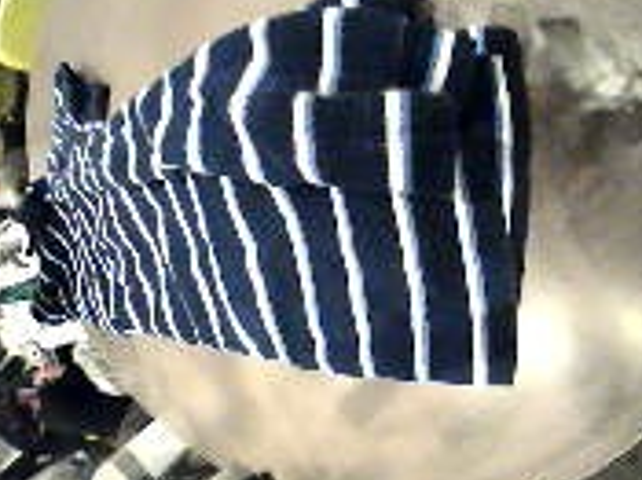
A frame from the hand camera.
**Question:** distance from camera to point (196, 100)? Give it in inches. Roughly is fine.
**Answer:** It's roughly 4 in from the lens.

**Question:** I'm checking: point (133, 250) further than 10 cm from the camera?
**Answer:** yes

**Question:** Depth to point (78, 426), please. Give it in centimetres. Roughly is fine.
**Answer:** Point (78, 426) sits about 94 cm away.

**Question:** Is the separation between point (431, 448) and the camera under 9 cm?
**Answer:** no

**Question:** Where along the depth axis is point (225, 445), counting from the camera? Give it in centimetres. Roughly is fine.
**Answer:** 27 cm from the camera.

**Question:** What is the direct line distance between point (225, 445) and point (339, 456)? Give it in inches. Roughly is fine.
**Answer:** 7 in

